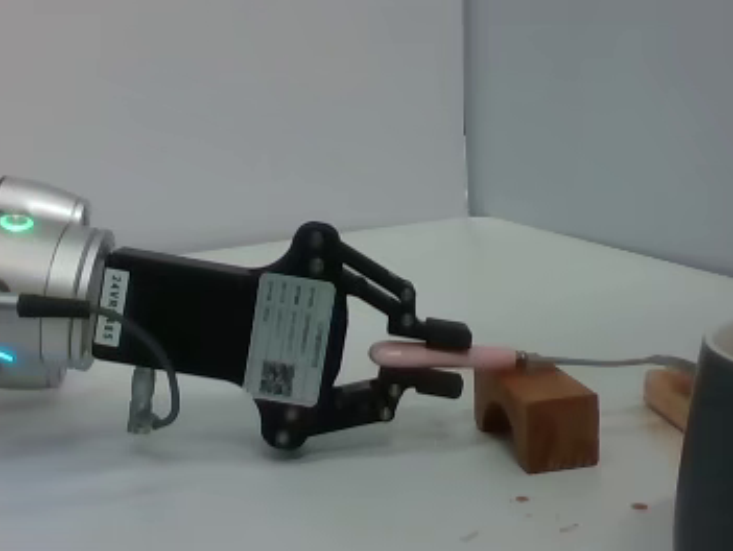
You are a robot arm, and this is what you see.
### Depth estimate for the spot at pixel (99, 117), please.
About 88.2 cm

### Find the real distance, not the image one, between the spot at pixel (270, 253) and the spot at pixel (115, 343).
About 42.1 cm

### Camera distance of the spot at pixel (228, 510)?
About 45.9 cm

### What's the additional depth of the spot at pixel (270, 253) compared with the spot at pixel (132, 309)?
About 42.0 cm

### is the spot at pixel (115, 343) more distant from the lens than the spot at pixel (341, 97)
No

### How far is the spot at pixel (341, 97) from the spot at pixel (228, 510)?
About 53.8 cm

